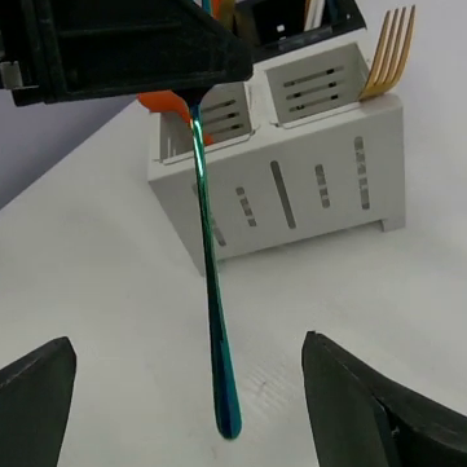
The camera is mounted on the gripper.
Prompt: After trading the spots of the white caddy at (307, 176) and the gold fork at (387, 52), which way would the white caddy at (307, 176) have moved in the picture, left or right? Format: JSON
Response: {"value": "right"}

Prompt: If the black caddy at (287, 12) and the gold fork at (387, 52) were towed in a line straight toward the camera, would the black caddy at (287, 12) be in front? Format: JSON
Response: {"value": "no"}

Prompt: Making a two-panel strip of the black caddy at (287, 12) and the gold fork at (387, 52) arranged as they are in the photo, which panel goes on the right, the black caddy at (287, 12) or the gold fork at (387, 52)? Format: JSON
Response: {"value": "the gold fork"}

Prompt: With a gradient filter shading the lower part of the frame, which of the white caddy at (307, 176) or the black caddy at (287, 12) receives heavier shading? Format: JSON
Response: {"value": "the white caddy"}

